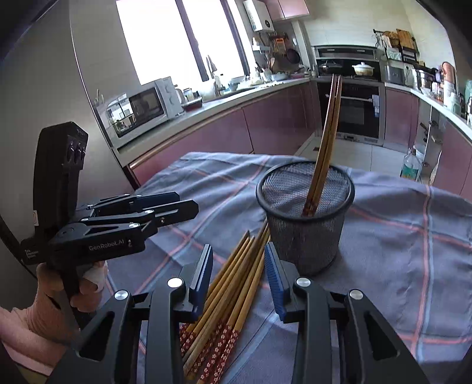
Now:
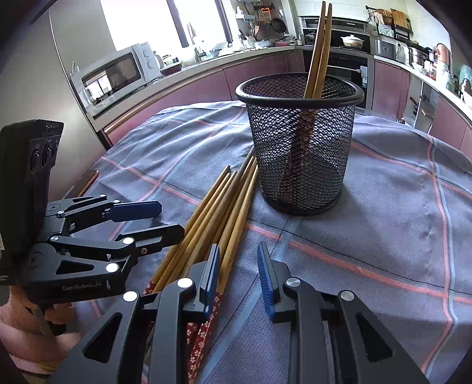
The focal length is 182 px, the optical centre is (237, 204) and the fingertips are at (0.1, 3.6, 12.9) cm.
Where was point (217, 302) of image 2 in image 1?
[235, 336]
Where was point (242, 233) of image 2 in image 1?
[256, 289]
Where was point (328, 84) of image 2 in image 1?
[329, 176]
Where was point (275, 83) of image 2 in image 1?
[286, 173]
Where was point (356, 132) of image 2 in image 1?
[356, 196]
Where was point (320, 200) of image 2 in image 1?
[319, 263]
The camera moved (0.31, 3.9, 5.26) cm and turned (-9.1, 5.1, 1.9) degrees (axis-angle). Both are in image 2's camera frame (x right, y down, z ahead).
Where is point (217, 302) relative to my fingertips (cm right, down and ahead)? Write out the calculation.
Match in image 1: (235, 336)
Lens distortion: too large to triangulate
Estimated depth ≈ 11.3 cm
Right of the camera ≈ -1.4 cm
Down from the camera ≈ 6.8 cm
From the fingertips = (right, down, depth) − fingertips = (-1.4, 6.8, 11.3) − (0.1, 3.6, 12.9) = (-1.5, 3.2, -1.6) cm
Would closing now pinch that exact spot? no
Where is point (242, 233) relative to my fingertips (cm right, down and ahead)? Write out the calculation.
Match in image 1: (256, 289)
Lens distortion: too large to triangulate
Estimated depth ≈ 14.7 cm
Right of the camera = (x − centre x) × depth ÷ focal length = (242 − 237) × 14.7 ÷ 182 = 0.4 cm
Down from the camera = (y − centre y) × depth ÷ focal length = (233 − 204) × 14.7 ÷ 182 = 2.3 cm
From the fingertips = (right, down, depth) − fingertips = (0.4, 2.3, 14.7) − (0.1, 3.6, 12.9) = (0.3, -1.3, 1.8) cm
Would closing now pinch that exact spot? no
